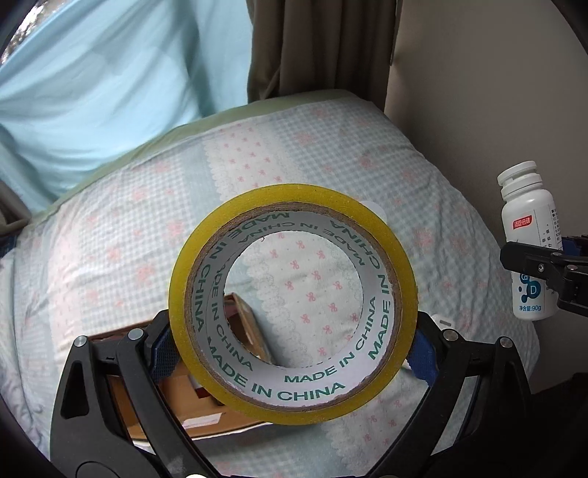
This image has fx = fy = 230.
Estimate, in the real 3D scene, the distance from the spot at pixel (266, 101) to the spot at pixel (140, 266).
56.5 cm.
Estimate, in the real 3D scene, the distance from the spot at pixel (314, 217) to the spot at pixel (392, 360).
6.6 cm.
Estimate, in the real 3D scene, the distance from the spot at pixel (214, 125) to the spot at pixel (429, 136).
68.1 cm.
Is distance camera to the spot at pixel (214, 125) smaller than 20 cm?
No.
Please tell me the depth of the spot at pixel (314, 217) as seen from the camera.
8.6 cm.
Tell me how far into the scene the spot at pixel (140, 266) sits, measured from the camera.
36.8 cm.
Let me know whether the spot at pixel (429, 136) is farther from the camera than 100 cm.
No.
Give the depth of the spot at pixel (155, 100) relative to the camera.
62.4 cm.
